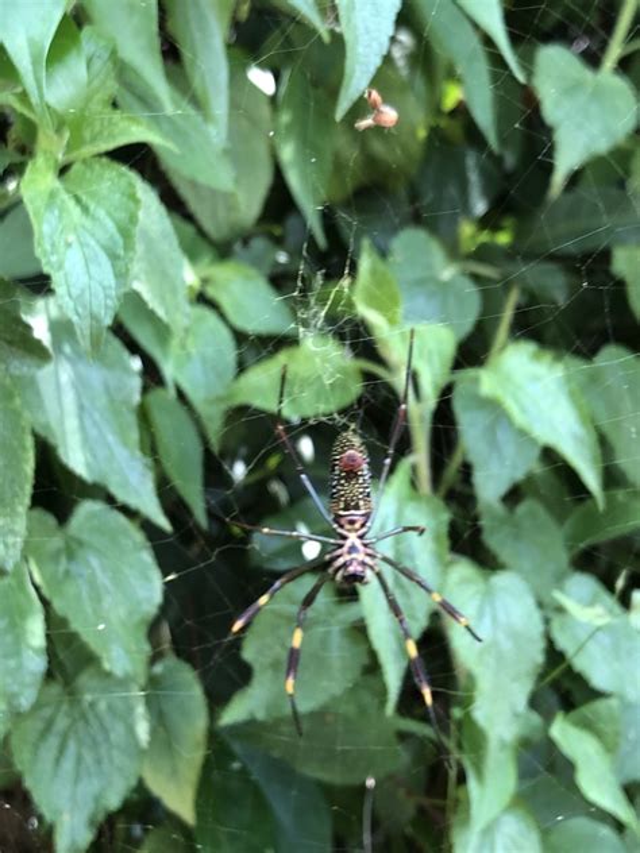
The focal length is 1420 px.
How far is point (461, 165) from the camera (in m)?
0.419
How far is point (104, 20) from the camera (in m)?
0.293
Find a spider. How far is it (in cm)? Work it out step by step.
Position in the image: (350, 544)
Endpoints: (301, 730), (411, 334)
Apparent size = √((411 - 301)² + (730 - 334)²) = 411 px
Actual size ≈ 10.9 cm
Distance = focal length × actual size / apparent size = 1420 × 10.9 / 411 = 37.7 cm
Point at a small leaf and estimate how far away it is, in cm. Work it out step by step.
Position in the image: (93, 415)
Endpoints: (42, 304), (164, 528)
Apparent size = √((164 - 42)² + (528 - 304)²) = 255 px
Actual size ≈ 5.9 cm
Distance = focal length × actual size / apparent size = 1420 × 5.9 / 255 = 32.9 cm
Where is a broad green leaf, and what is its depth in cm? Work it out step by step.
Position in the image: (403, 587)
Endpoints: (386, 711), (408, 463)
Apparent size = √((408 - 386)² + (711 - 463)²) = 249 px
Actual size ≈ 6.3 cm
Distance = focal length × actual size / apparent size = 1420 × 6.3 / 249 = 35.9 cm
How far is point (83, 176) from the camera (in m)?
0.291
